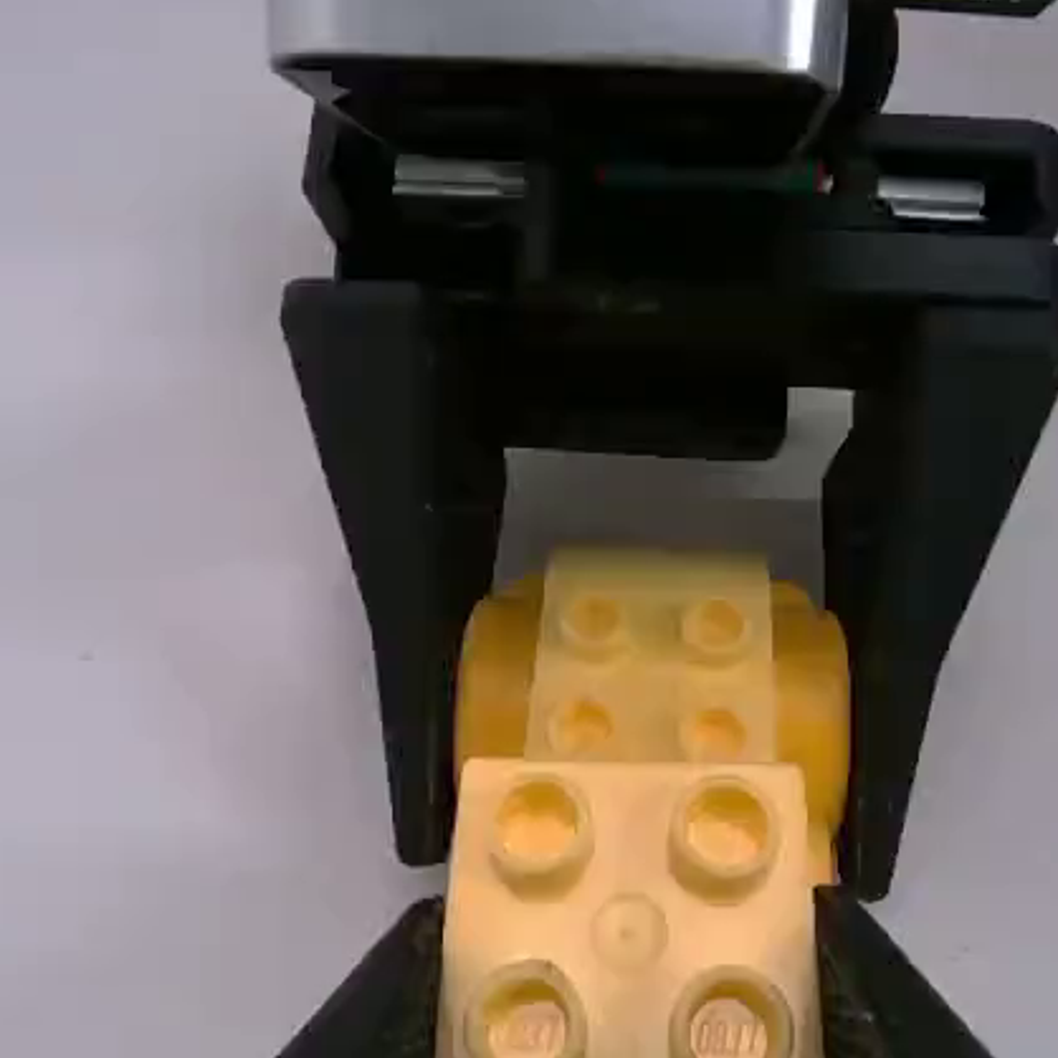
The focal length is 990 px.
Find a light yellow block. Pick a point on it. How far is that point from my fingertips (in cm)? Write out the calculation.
Where the fingertips would meet: pixel (631, 948), depth ≈ 9.5 cm
Light yellow block: pixel (631, 973), depth ≈ 8.0 cm
Forward = object depth - fingertip depth = 8.0 - 9.5 = -1.5 cm
Right of the fingertips ≈ 0.0 cm
Down from the fingertips ≈ -0.3 cm
Total distance = sqrt(forward^2 + right^2 + down^2) = sqrt((-1.5)^2 + 0.0^2 + (-0.3)^2) = 1.5 cm
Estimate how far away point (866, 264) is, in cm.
12.2
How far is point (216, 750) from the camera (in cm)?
16.9
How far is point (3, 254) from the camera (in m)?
0.249
